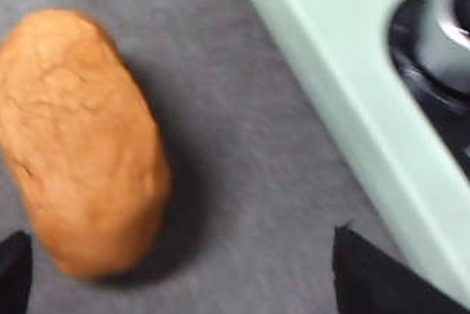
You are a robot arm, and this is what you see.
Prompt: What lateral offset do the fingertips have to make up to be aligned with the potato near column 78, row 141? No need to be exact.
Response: 0.03 m to the left

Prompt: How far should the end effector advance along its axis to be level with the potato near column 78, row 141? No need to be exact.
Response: roughly 0.08 m

